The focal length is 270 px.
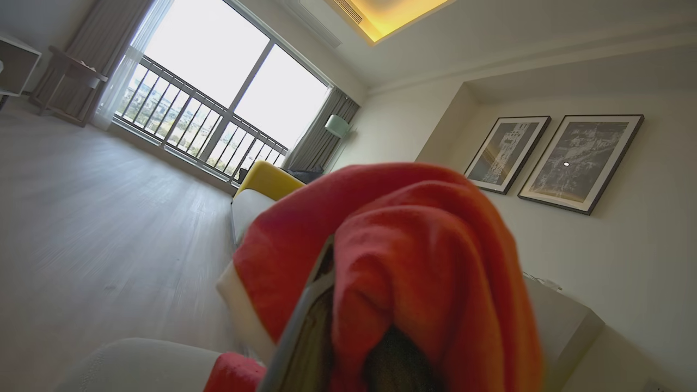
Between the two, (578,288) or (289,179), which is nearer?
(578,288)

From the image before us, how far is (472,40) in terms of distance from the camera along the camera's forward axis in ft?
6.793

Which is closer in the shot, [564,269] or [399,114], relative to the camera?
[564,269]

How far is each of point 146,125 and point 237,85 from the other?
1062mm

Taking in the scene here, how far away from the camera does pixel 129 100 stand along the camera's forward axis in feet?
9.072

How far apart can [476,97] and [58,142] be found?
3.121 m

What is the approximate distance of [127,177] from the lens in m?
1.966

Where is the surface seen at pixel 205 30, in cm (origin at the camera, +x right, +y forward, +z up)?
(-154.6, 285.9, 178.2)

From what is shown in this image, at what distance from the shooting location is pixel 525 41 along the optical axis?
1.804 meters

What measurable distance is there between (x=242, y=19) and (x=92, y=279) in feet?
10.056

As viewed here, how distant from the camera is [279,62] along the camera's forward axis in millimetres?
3253

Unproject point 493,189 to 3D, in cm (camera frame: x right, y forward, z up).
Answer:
(93.7, 173.5, 4.1)

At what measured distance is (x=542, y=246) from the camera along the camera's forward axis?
1.370 m

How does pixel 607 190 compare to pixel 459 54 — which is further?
pixel 459 54

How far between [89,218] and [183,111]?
2.130 meters

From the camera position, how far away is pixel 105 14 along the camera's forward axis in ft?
7.549

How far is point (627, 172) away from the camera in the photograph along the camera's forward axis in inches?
48.51
